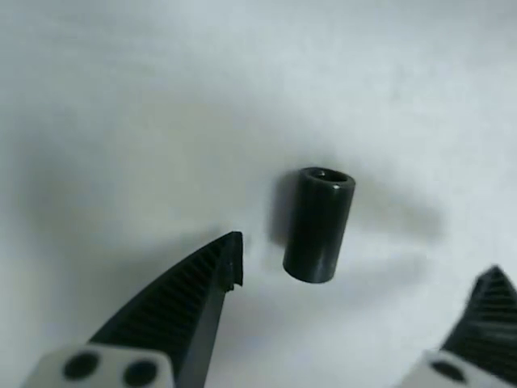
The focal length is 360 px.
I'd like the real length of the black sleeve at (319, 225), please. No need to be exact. It measures roughly 36 millimetres.
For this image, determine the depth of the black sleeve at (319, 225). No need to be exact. Approximately 106 millimetres.
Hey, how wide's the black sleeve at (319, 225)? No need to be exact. It measures about 16 millimetres.
